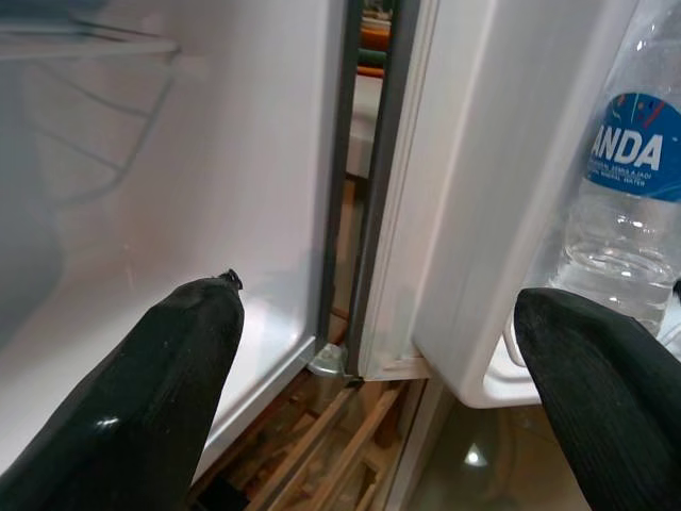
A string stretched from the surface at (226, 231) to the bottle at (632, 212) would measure 10 inches.
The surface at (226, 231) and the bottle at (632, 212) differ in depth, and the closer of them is the bottle at (632, 212).
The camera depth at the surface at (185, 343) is 3 inches.
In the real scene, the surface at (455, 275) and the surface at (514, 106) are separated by 4 inches, point to point.
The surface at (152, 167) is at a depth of 13 inches.
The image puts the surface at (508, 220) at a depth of 8 inches.
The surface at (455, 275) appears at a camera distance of 9 inches.
